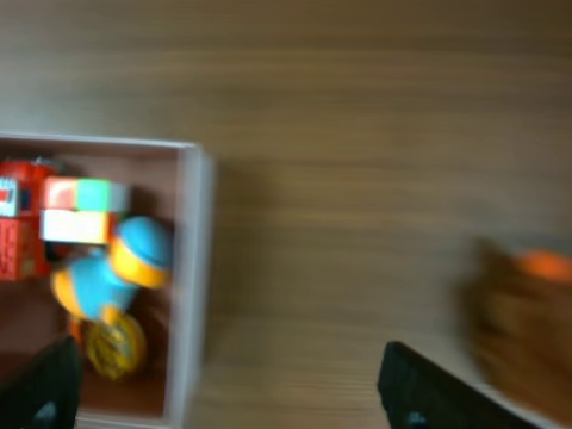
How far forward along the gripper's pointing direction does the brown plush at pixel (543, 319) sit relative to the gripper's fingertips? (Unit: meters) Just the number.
0.148
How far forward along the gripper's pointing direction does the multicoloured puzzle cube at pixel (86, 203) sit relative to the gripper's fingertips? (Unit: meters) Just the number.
0.194
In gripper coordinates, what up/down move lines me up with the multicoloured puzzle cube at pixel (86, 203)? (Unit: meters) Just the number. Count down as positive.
0.042
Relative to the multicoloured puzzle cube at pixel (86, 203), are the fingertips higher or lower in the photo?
lower
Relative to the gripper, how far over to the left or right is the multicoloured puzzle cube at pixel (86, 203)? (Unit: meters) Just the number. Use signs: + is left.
0.114
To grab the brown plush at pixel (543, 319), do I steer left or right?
right
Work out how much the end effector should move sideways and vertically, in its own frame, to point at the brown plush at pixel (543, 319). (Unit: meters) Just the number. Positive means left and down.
[-0.219, 0.113]
